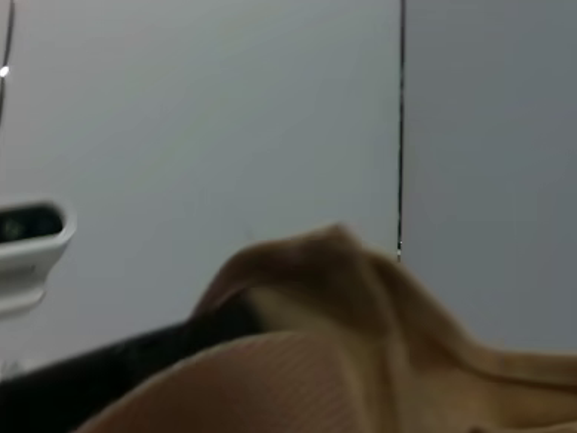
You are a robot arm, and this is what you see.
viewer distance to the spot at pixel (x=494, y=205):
0.754 meters
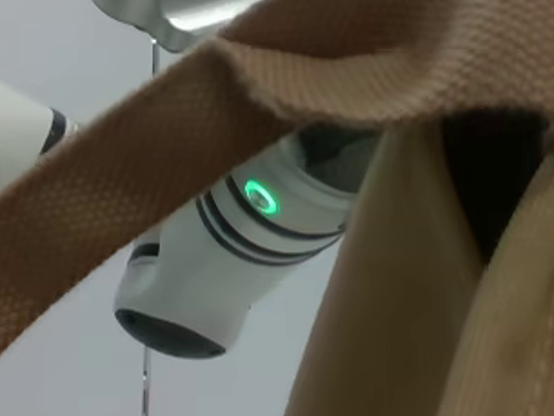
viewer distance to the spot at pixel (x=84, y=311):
0.850 meters
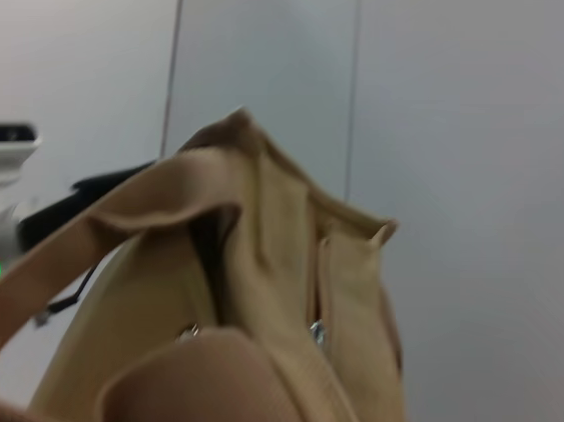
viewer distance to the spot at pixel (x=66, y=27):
0.924 meters
